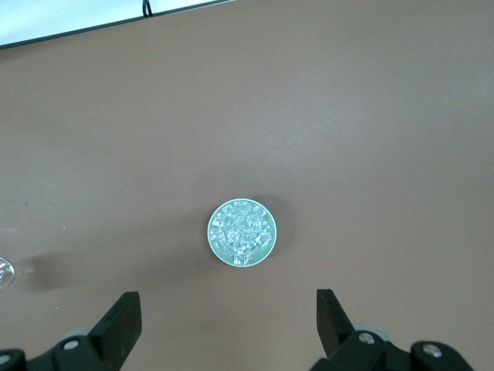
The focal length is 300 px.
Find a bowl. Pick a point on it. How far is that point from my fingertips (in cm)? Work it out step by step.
Where the fingertips would meet: pixel (229, 295), depth ≈ 16.4 cm
Bowl: pixel (241, 233), depth ≈ 60.1 cm
Ahead = object depth − fingertip depth = 60.1 − 16.4 = 43.7 cm
Right of the fingertips ≈ -0.3 cm
Down from the fingertips ≈ 3.3 cm
Total distance = √(ahead² + right² + down²) = √(43.7² + (-0.3)² + 3.3²) = 43.8 cm
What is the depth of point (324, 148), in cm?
61.6
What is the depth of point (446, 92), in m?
0.60
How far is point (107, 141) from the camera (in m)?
0.62
